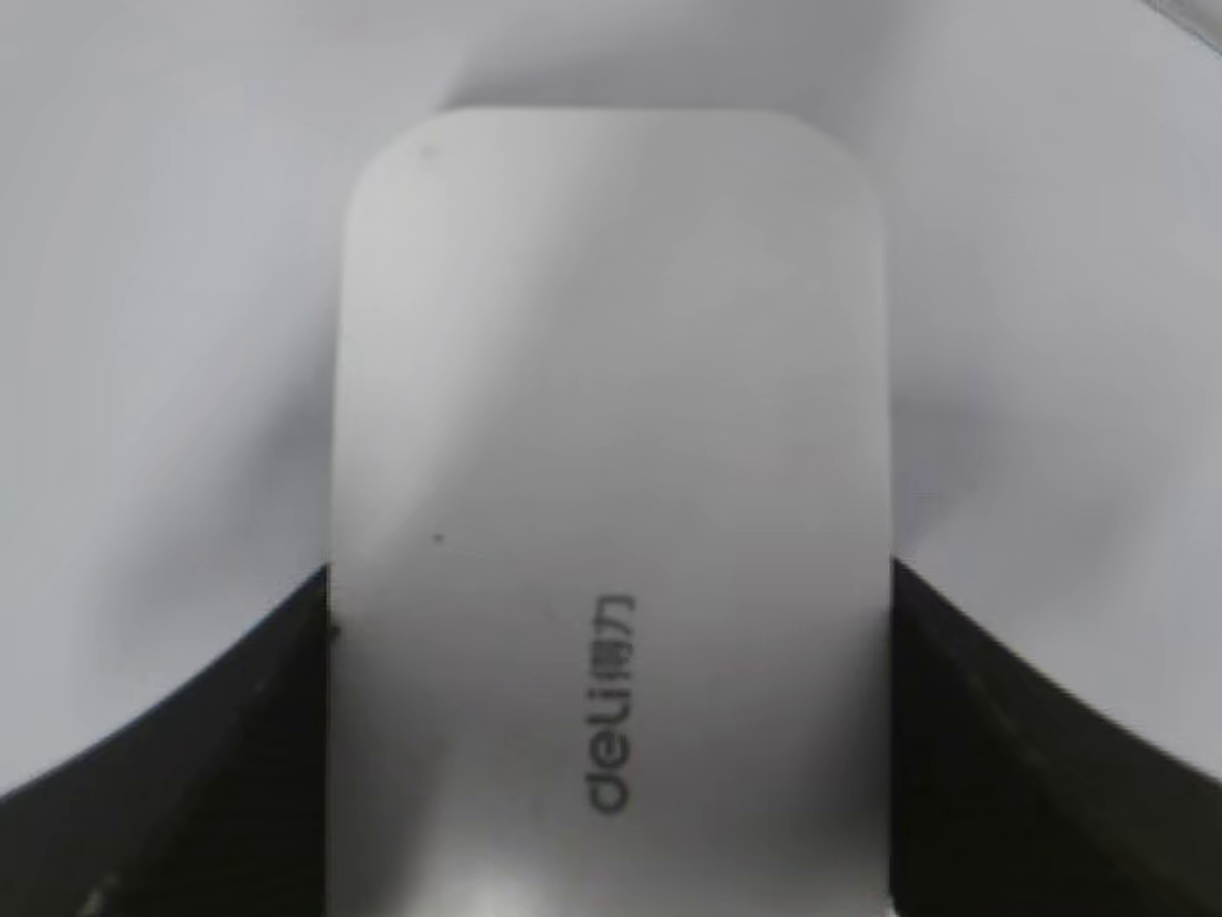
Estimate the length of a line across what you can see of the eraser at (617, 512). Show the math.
Actual span: about 6.1 cm
Edges: (333, 511), (891, 514)
Span in the image = sqrt((891 - 333)^2 + (514 - 511)^2) = 558 px
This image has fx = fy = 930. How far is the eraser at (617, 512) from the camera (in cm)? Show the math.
Depth = focal length * actual span / span in the image = 930 * 6.1 / 558 = 10.2 cm
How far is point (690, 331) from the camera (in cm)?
10.4
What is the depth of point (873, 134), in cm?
14.9
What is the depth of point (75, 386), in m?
0.14
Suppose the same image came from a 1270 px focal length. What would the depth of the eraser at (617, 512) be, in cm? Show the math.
Depth = focal length * actual span / span in the image = 1270 * 6.1 / 558 = 13.9 cm
